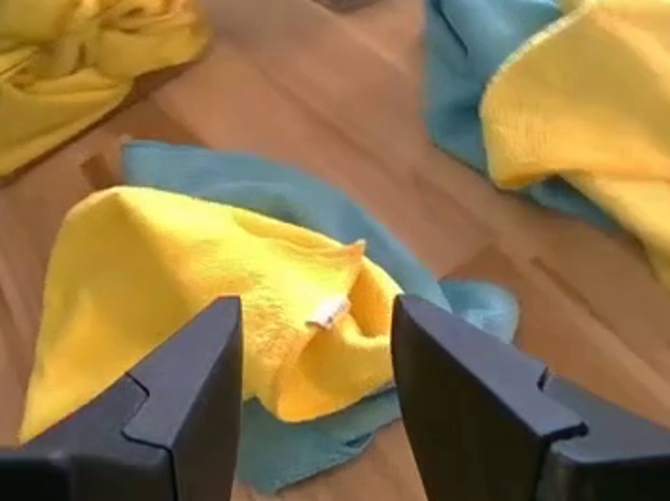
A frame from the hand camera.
> Which side of the big yellow towel at pixel <648, 104> would you tap to send it away from the middle of the picture, left or right?
left
> To fix the centring error on the fuzzy teal towel at pixel <485, 16>, should the camera be rotated right or left?
right
> Which vertical line of a 3x3 composition grid lies closer to the fuzzy teal towel at pixel <485, 16>: left or right?
right
